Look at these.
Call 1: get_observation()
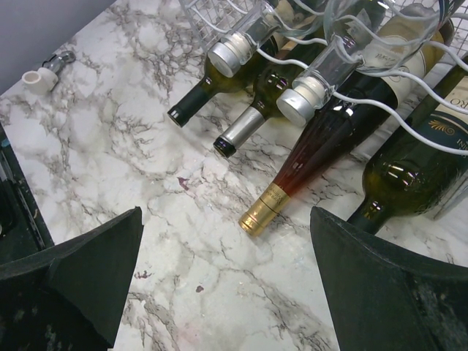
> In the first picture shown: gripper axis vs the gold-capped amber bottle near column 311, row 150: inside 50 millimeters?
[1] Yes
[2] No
[2]
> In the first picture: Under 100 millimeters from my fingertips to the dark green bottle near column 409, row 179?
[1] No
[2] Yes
[1]
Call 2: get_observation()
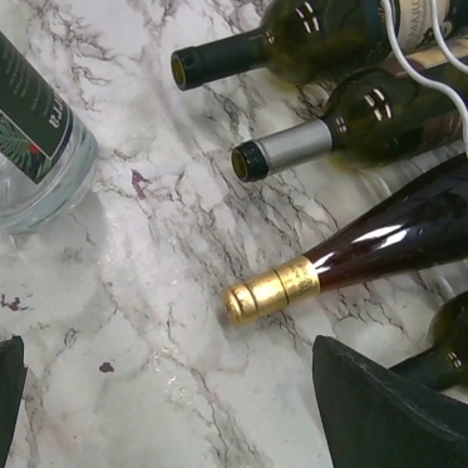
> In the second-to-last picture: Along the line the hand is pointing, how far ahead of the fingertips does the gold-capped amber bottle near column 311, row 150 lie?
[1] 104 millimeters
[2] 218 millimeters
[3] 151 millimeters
[3]
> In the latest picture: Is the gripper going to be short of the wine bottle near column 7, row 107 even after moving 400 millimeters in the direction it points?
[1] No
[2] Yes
[1]
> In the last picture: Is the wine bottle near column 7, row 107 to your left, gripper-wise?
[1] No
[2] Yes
[2]
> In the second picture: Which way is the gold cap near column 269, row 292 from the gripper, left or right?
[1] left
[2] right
[2]
